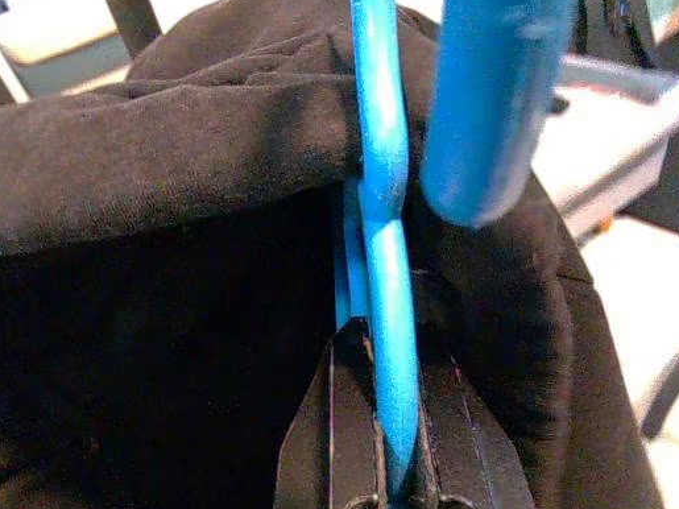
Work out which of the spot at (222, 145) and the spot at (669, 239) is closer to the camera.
the spot at (222, 145)
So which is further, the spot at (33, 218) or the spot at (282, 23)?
the spot at (282, 23)
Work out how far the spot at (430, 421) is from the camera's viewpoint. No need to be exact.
approximately 7 centimetres
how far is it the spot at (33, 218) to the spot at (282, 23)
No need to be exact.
approximately 9 centimetres
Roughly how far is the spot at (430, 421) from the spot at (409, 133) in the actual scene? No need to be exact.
approximately 4 centimetres
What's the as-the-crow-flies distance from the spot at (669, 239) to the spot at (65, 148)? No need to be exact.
approximately 116 centimetres
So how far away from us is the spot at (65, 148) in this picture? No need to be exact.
approximately 9 centimetres
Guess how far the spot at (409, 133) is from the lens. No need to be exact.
approximately 8 centimetres
